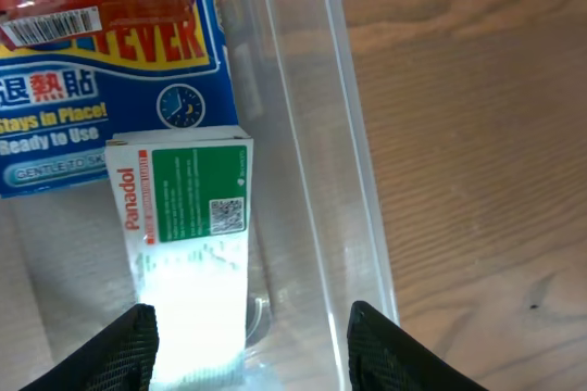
Input: In which direction and by how much should the end effector translate sideways to align with the container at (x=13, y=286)? Reply in plain English.
Output: Roughly 4.3 inches to the left for the container.
Input: How far is it, along the gripper's heading, from the fingertips to the container? Reply in plain English.
Output: Looks like 2.3 inches.
